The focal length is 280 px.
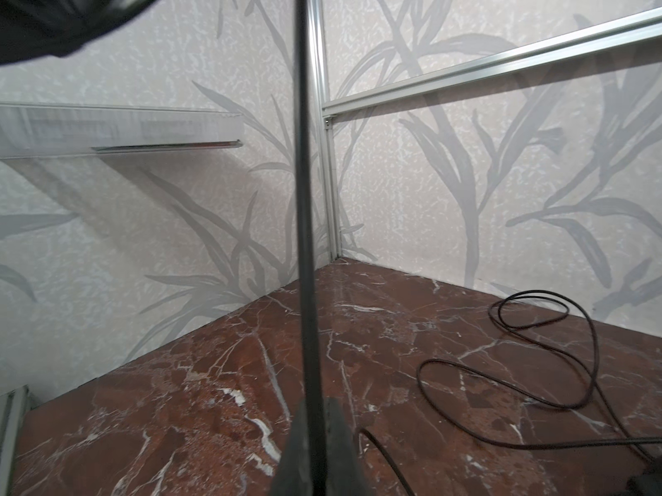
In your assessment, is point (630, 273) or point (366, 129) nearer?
point (630, 273)

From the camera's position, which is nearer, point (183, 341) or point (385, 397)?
point (385, 397)

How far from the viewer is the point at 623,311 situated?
18.87 inches

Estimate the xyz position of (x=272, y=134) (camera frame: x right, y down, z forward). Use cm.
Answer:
(-15.0, -26.8, 70.0)

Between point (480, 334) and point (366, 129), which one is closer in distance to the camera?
point (480, 334)

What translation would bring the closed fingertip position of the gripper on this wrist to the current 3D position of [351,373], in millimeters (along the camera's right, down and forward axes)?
(35, 121, 316)

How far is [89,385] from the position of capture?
1.402 feet

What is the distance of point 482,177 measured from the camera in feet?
1.873

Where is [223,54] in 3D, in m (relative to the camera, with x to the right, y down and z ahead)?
(-0.231, -0.388, 0.587)

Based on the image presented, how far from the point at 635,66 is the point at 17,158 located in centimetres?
89.5

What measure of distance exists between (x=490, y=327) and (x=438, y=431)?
0.742ft

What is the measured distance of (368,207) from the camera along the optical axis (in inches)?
30.78

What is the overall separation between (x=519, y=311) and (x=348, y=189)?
490mm

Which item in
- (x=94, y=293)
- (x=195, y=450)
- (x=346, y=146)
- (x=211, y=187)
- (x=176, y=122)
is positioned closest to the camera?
(x=195, y=450)

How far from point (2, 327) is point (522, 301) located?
887mm

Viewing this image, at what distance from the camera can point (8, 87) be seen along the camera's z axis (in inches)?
15.02

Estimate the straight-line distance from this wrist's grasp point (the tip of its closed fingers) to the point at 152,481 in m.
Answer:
0.326

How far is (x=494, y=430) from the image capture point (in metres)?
0.317

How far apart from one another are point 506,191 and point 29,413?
0.857 metres

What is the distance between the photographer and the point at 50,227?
0.434 meters

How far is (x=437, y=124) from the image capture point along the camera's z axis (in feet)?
1.965

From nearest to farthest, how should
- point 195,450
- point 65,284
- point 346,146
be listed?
point 195,450, point 65,284, point 346,146

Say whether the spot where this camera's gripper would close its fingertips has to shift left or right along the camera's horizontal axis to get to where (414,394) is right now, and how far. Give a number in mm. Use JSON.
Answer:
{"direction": "right", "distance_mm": 115}

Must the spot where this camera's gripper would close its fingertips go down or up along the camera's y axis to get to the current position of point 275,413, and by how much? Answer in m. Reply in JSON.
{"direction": "down", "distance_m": 0.150}

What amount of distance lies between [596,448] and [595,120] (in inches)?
16.45

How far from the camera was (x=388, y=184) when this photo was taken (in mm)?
719

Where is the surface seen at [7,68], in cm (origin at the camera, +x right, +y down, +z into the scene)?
(-47.0, -24.5, 37.9)
